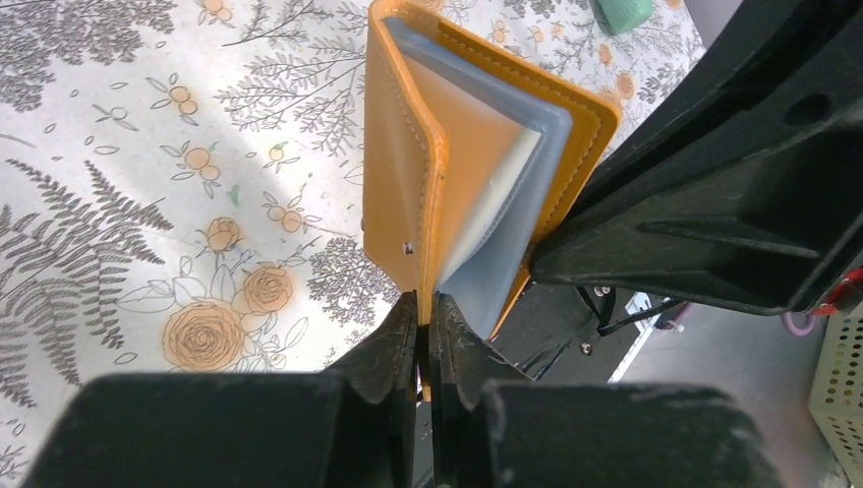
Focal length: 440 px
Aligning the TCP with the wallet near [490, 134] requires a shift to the right.
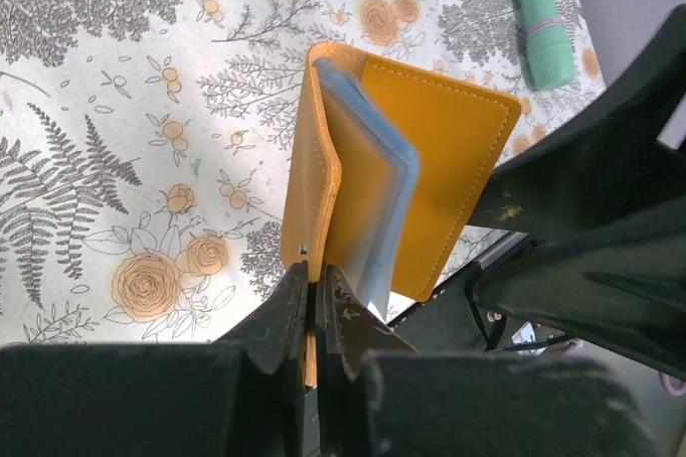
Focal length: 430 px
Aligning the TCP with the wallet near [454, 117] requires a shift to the right.
